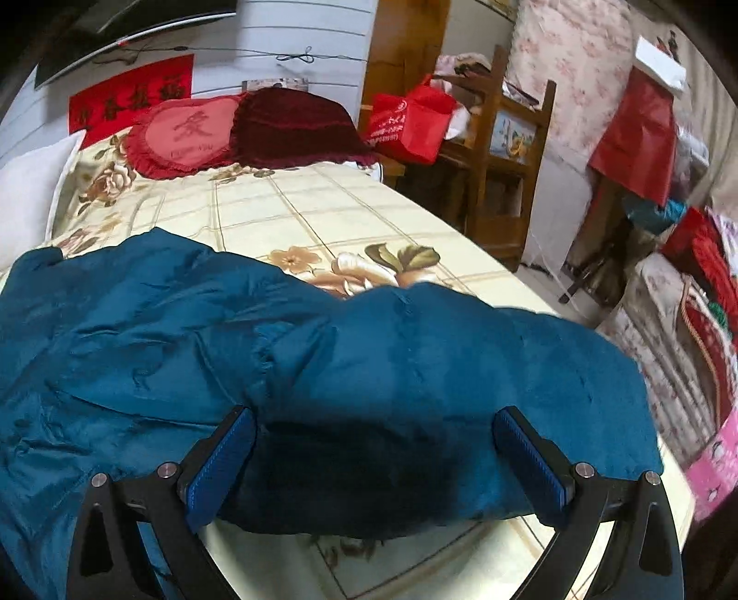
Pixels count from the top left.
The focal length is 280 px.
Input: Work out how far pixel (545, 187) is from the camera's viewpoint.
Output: Approximately 98.0 cm.
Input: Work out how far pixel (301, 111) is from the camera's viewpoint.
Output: Approximately 73.8 cm.
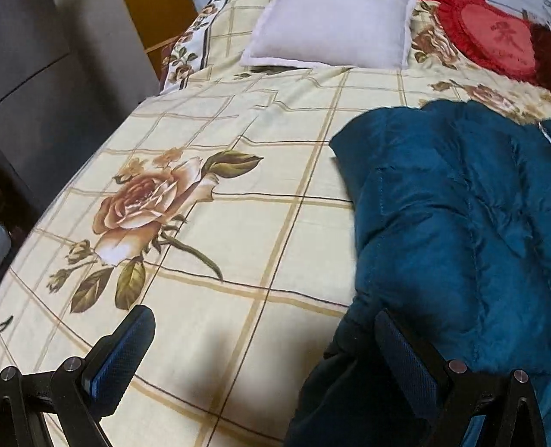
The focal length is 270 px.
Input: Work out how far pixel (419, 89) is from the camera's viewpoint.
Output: Approximately 37.1 cm.
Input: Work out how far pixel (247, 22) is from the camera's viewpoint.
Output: Approximately 60.4 cm.
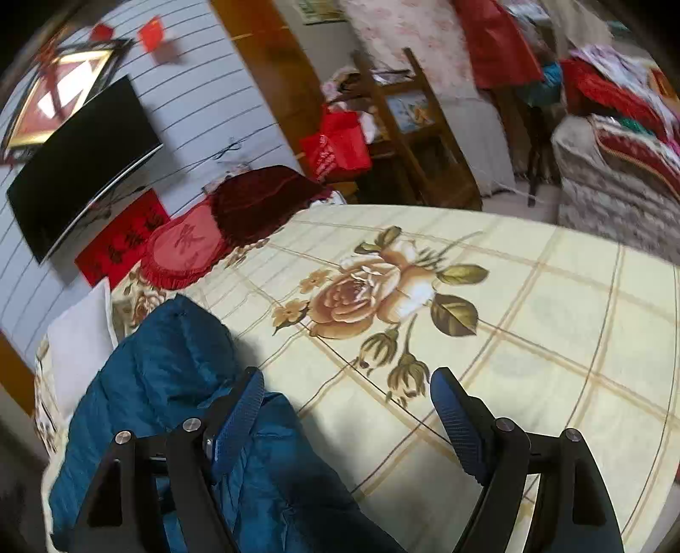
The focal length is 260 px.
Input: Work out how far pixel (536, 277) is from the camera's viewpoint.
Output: Approximately 22.4 cm.
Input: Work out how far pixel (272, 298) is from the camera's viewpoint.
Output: Approximately 42.4 cm.
